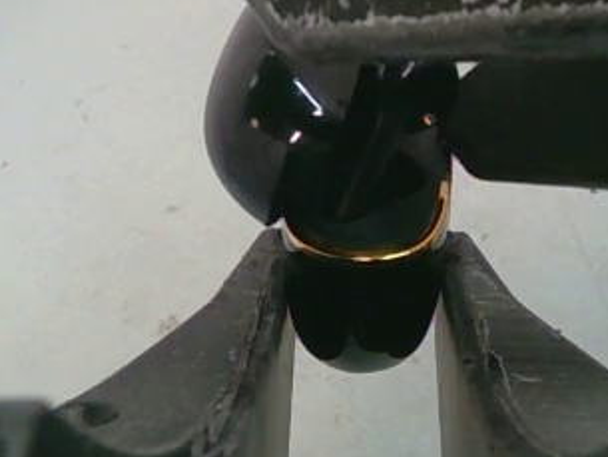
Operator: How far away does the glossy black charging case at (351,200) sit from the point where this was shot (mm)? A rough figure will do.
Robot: 106 millimetres
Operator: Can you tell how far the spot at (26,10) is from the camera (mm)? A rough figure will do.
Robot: 631 millimetres
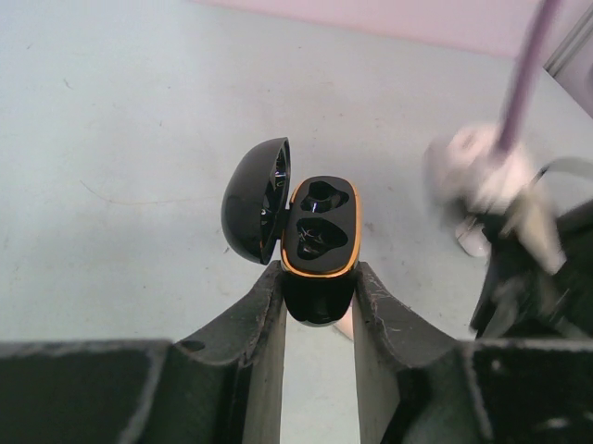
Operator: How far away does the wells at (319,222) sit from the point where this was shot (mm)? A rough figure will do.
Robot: 123 millimetres
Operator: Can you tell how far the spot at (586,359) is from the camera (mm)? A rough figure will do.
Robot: 32 millimetres
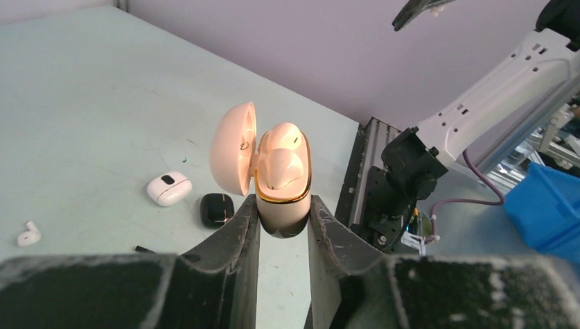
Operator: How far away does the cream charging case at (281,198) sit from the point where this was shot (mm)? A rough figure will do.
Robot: 110 millimetres
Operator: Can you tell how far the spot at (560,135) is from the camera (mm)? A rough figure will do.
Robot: 1097 millimetres
